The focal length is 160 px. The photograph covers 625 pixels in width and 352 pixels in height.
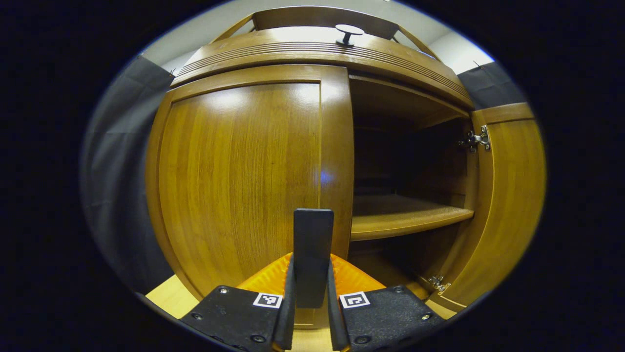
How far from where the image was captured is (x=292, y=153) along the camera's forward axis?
0.151 m

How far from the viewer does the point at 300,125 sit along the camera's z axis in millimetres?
152

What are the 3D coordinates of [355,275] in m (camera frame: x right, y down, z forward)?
(0.033, 0.081, 0.088)

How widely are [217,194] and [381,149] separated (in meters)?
0.502

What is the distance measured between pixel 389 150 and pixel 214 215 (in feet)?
1.760

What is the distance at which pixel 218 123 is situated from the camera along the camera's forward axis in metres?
0.145

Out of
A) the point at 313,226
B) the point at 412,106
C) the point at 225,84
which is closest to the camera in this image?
the point at 313,226

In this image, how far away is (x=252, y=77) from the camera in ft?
0.476

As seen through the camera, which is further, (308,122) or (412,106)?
(412,106)

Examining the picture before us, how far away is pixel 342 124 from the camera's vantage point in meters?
0.152

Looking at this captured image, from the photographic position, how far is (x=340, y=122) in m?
0.152

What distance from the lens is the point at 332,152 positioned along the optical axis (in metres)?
0.152

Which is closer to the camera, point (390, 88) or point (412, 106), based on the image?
point (390, 88)

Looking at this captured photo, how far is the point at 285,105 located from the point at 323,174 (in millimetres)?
93

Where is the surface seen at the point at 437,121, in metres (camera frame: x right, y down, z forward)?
(0.284, -0.143, 0.240)

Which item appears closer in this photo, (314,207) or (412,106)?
(314,207)

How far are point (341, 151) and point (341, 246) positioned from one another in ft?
0.369

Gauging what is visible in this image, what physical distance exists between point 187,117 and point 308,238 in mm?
212

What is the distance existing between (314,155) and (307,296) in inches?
6.12

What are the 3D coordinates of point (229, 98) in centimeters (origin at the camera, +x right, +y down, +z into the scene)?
(-9.5, -10.7, 14.6)

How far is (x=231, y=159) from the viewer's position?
14.7 cm

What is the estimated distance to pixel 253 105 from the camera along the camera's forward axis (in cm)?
14.8

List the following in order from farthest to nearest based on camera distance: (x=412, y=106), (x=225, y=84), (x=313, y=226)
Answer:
(x=412, y=106)
(x=225, y=84)
(x=313, y=226)
